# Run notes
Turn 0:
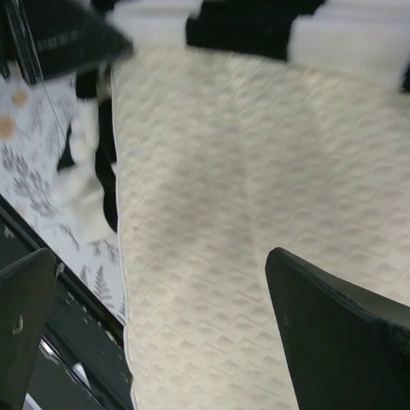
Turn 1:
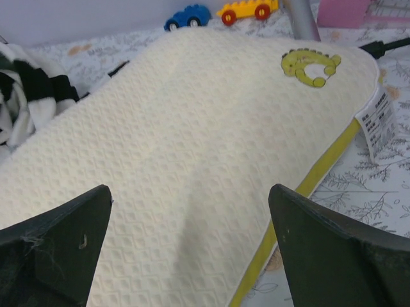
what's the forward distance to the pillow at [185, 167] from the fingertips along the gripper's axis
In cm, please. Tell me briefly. About 9.8 centimeters, forward only.
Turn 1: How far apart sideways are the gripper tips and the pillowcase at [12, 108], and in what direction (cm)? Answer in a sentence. That's 29.3 centimeters to the left.
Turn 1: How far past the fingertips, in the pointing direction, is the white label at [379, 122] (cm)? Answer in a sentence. It's 14.3 centimeters.
